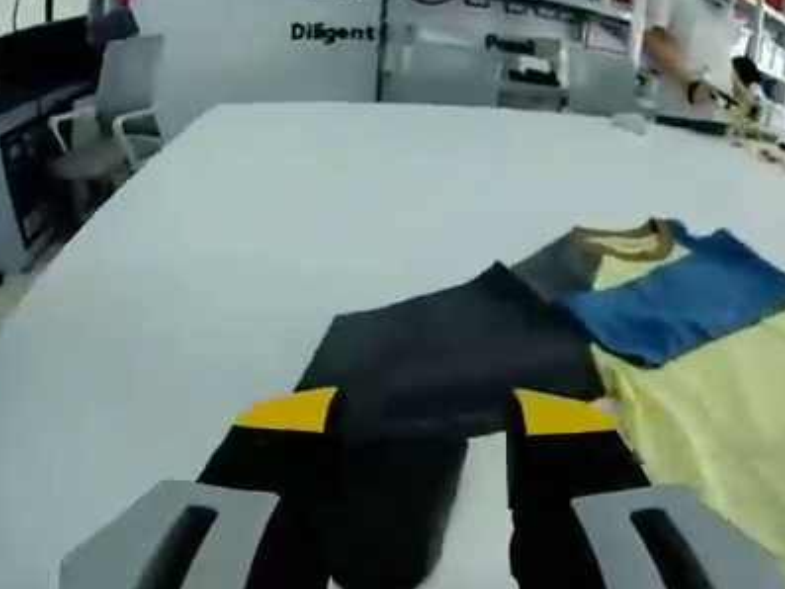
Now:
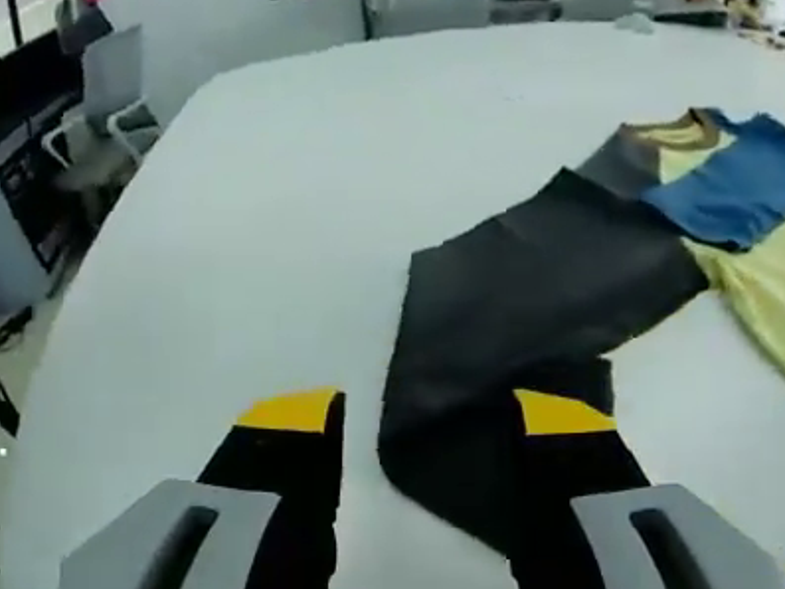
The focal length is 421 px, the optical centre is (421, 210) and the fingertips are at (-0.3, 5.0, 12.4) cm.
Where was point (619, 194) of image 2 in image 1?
[544, 296]
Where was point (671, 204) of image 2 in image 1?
[592, 312]
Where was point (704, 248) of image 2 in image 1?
[611, 358]
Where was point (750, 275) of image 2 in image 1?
[648, 391]
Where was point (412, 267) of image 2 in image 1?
[332, 327]
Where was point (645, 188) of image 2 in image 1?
[573, 293]
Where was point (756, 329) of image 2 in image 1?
[639, 442]
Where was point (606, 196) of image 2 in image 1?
[530, 295]
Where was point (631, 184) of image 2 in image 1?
[560, 288]
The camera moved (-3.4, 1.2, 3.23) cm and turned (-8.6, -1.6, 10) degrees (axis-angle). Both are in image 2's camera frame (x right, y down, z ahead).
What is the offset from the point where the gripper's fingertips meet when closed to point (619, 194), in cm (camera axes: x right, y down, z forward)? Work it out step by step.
Same point in image 1: (544, 296)
Lens distortion: too large to triangulate
Depth by eye ≈ 28.3 cm
Right of the camera ≈ 14.5 cm
Down from the camera ≈ -1.2 cm
Offset = (right, down, depth) − fingertips = (14.5, -1.2, 28.3) − (-0.3, 5.0, 12.4) = (14.8, -6.2, 15.9) cm
Would the fingertips close on that exact spot? no
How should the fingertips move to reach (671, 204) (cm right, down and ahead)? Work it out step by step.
Same point in image 1: (592, 312)
Lens distortion: too large to triangulate
Depth by eye ≈ 26.5 cm
Right of the camera ≈ 18.0 cm
Down from the camera ≈ -0.4 cm
Offset = (right, down, depth) − fingertips = (18.0, -0.4, 26.5) − (-0.3, 5.0, 12.4) = (18.3, -5.4, 14.1) cm
Would the fingertips close on that exact spot? no
